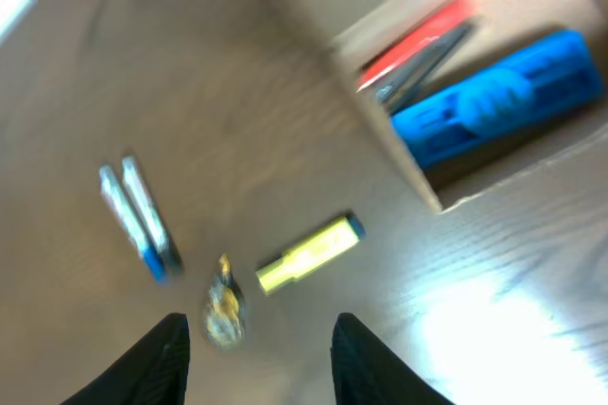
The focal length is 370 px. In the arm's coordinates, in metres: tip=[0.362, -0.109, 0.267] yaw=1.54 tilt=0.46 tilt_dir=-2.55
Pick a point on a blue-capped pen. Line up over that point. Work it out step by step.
Blue-capped pen: at (113, 192)
Spot straight below the gripper: (332, 214)
Error right in the picture ≈ -0.250 m
Error up in the picture ≈ 0.013 m
Picture right, in the arm's axes = (cos(yaw), sin(yaw)) = (cos(1.54), sin(1.54)) = (0.031, 1.000)
Picture up, in the arm's axes = (-sin(yaw), cos(yaw)) = (-1.000, 0.031)
Move = error right · picture right + error up · picture up = -0.250 · (0.031, 1.000) + 0.013 · (-1.000, 0.031) = (-0.021, -0.250) m
New position = tip + move = (0.362, -0.109) + (-0.021, -0.250) = (0.341, -0.359) m
Length of the move = √((-0.021)² + (-0.250)²) = 0.251 m
Lined up before the move (within 0.02 m)? 0.251 ≥ 0.02, so no
